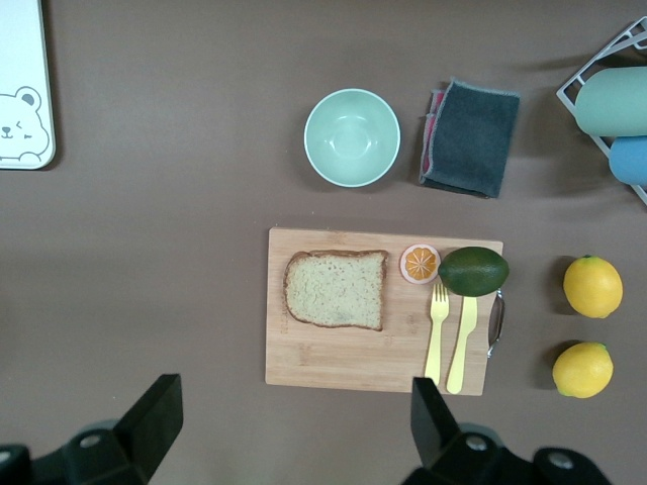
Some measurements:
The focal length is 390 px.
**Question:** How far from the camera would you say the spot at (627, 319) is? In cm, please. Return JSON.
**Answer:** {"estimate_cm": 57.8}

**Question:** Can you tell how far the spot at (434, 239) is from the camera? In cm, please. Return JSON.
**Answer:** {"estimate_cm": 54.9}

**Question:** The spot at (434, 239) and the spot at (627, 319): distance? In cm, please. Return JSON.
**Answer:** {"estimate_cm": 32.2}

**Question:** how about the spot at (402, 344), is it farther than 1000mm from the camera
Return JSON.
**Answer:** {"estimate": false}

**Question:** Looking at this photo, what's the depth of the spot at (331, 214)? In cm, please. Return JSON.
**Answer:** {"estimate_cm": 56.0}

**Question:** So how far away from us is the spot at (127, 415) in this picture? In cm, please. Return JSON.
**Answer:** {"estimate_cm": 11.8}

